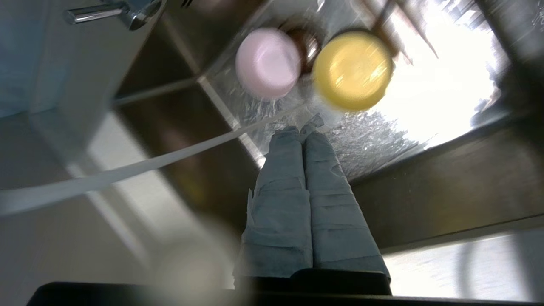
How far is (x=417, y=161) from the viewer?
47.0 cm

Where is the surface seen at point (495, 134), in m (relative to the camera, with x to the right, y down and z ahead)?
(0.321, -0.029, 0.390)

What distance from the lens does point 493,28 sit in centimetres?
35.2

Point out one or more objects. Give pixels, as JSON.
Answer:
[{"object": "pink bowl", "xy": [267, 62]}]

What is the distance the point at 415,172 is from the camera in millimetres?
458

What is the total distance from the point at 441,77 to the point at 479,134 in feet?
0.339

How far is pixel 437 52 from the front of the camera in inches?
15.60

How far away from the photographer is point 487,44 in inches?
14.28

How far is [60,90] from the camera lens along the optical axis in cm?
49.5

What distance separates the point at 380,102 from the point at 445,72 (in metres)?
0.102

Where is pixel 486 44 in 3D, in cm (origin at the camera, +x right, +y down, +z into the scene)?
(28.7, -14.8, 36.3)

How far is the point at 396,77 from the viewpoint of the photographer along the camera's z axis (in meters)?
0.440

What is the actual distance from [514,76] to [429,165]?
16.4 cm

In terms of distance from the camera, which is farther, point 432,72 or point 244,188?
point 244,188

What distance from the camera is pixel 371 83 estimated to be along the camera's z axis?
44.6cm

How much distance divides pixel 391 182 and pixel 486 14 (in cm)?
27.3
